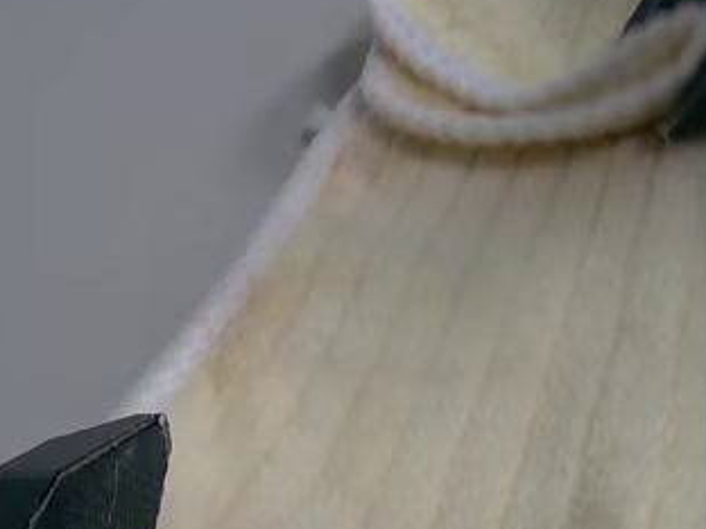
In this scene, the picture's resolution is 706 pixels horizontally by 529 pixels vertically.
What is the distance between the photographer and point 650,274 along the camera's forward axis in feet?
0.662

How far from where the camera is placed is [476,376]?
183mm

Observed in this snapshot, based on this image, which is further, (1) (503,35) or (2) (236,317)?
(1) (503,35)

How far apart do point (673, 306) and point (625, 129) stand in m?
0.065

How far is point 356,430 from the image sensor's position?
0.572 feet

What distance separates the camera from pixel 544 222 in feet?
0.727

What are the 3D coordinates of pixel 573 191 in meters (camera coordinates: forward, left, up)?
(0.229, -0.057, 0.019)

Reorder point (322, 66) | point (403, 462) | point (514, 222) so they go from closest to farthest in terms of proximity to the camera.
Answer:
point (403, 462) < point (514, 222) < point (322, 66)

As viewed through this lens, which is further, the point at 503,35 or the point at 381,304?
the point at 503,35

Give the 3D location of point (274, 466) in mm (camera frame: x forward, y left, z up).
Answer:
(168, 15, -39)

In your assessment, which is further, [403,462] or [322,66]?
[322,66]

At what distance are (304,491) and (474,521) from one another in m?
0.032

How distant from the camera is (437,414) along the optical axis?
175mm

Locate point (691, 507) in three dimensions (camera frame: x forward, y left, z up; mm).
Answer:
(154, -61, -44)

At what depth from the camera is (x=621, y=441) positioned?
166mm

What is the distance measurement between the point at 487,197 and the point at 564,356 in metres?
0.061

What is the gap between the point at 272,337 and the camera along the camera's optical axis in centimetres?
20.0

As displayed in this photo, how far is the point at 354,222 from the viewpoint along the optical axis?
0.232 m

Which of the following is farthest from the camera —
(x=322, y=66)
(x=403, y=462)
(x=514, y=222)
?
(x=322, y=66)

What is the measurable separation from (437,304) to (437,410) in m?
0.034

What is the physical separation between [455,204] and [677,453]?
0.302 feet

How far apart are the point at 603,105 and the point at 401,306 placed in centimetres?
8.3

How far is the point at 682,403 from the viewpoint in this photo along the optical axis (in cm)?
17.4
